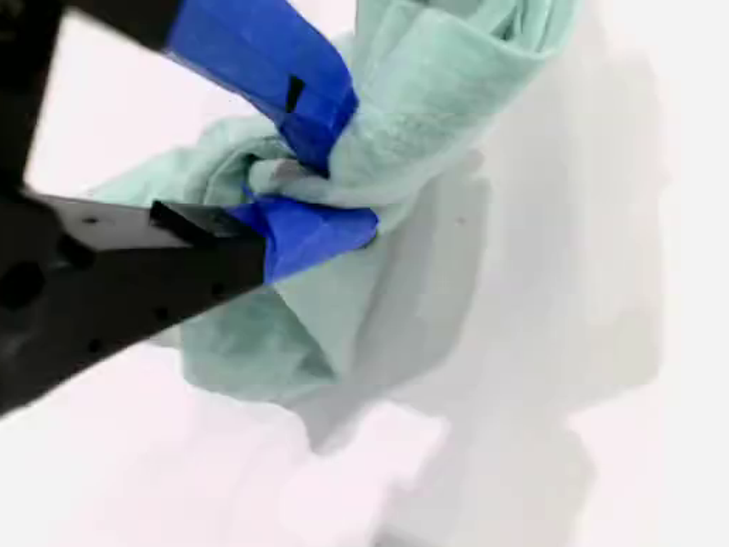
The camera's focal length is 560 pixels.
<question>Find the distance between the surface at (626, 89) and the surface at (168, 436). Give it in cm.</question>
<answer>19.7</answer>
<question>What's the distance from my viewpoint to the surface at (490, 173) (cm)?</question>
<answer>15.5</answer>
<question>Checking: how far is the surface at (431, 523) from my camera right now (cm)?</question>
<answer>14.8</answer>
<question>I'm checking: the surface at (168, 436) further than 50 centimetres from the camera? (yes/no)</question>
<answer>No.</answer>
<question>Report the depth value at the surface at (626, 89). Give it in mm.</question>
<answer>136</answer>
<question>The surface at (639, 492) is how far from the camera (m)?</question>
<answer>0.119</answer>
